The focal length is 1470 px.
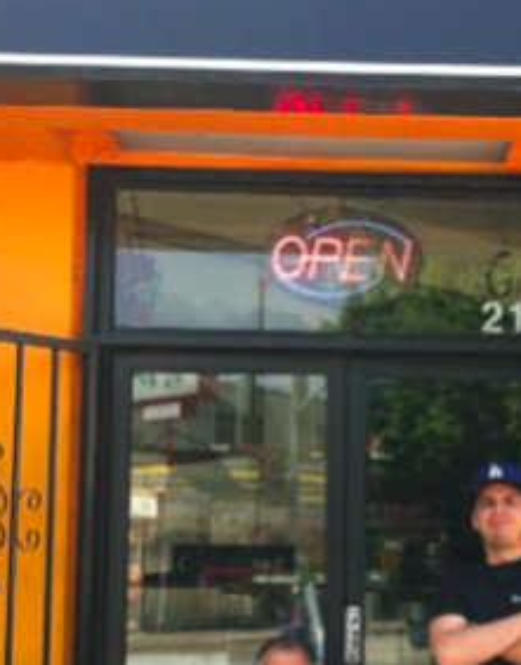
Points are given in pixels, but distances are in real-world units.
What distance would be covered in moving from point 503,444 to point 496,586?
894mm

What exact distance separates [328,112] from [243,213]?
0.86 m

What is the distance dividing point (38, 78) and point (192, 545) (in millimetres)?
1708

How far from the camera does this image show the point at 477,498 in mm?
4481

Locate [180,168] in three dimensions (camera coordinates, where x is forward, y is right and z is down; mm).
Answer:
(5130, -272, -557)

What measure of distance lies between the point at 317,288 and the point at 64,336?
88 cm

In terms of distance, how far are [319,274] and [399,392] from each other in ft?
1.62

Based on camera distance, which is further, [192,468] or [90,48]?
[192,468]

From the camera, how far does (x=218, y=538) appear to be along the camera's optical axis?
16.8 feet

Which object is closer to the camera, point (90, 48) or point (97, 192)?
point (90, 48)

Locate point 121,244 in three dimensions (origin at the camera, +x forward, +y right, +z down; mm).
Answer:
(5154, -477, -301)

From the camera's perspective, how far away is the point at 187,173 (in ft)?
16.8

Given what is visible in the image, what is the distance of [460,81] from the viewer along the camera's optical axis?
4.24 metres

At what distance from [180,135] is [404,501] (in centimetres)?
146

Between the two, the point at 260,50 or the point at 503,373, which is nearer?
the point at 260,50

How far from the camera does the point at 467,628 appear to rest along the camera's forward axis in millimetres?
4250

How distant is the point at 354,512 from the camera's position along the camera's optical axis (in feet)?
16.5

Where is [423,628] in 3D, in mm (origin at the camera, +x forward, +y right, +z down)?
(5052, 568, 1033)

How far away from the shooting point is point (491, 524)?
4.39 meters

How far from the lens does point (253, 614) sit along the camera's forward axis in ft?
16.6

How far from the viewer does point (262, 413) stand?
514 cm
